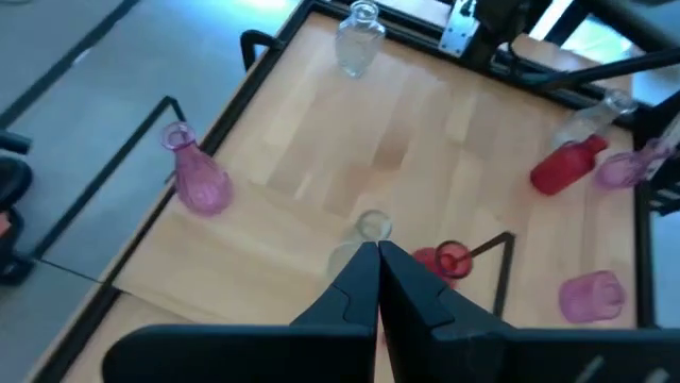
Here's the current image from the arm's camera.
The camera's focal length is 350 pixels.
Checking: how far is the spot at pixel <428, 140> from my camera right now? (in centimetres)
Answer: 62.1cm
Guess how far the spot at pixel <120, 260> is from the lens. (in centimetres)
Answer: 45.2cm
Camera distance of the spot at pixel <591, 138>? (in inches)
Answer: 20.2in
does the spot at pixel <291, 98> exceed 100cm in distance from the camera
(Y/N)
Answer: N
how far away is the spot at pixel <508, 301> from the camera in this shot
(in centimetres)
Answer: 51.2cm
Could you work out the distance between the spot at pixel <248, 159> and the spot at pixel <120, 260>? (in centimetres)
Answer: 22.9cm
